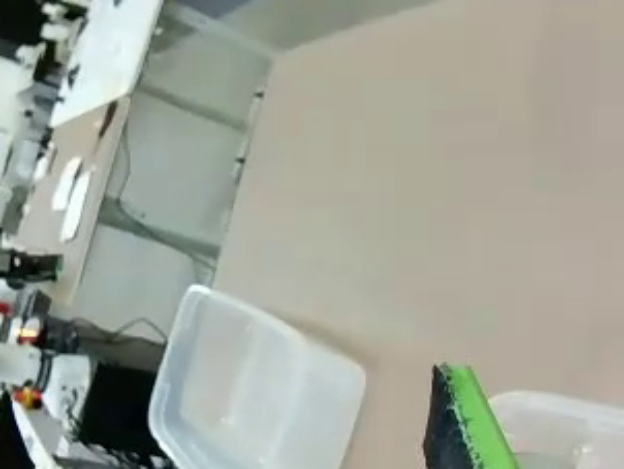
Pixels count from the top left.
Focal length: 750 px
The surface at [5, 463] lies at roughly 4.8 inches from the camera.
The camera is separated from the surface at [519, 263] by 25.3 inches.
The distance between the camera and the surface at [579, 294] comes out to 22.7 inches.
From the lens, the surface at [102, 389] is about 77.8 inches away.
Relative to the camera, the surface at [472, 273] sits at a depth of 27.2 inches.
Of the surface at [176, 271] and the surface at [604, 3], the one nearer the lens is the surface at [604, 3].
